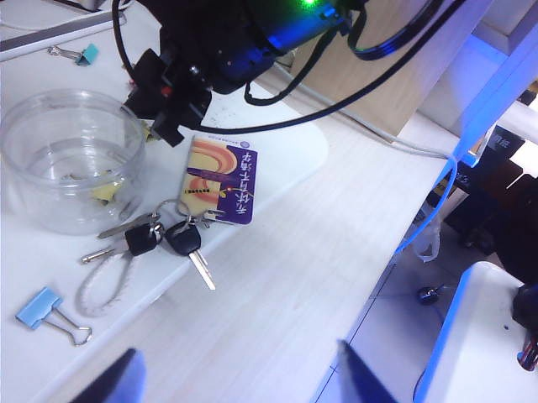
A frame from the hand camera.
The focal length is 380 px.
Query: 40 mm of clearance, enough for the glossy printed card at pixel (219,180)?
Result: No
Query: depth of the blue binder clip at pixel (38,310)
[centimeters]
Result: About 26.3 cm
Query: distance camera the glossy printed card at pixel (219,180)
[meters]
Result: About 0.377 m
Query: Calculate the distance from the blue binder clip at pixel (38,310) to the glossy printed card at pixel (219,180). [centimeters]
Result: About 18.4 cm
